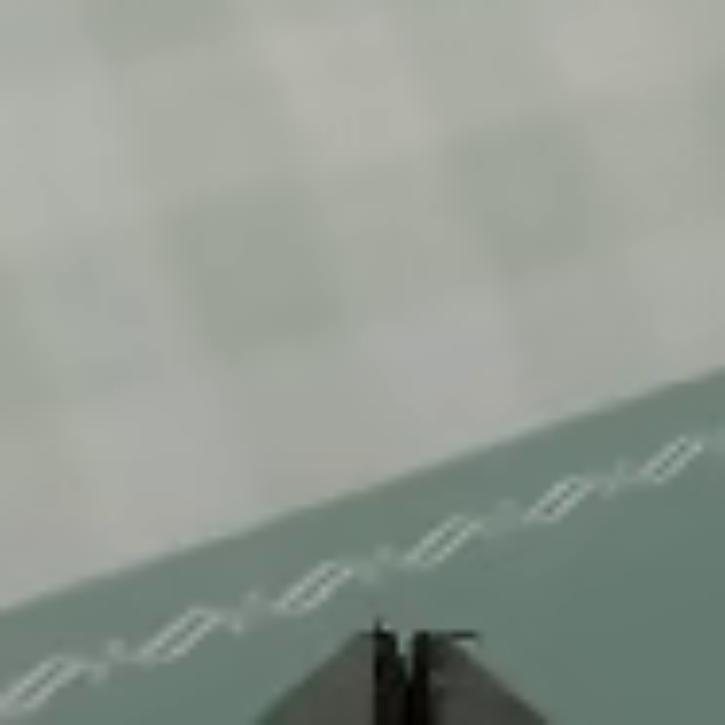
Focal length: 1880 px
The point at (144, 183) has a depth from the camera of 17.6in.
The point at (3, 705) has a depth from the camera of 16.3in.
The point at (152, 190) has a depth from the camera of 17.6in.
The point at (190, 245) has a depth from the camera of 17.7in.
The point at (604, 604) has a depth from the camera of 18.8in.
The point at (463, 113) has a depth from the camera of 19.1in.
